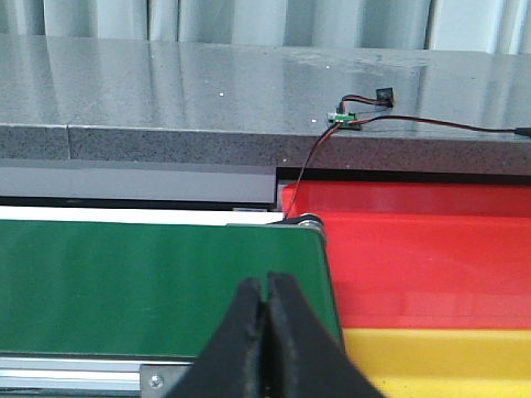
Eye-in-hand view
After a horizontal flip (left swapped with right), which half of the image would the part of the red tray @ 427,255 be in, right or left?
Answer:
left
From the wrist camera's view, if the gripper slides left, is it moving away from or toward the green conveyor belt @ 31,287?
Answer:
toward
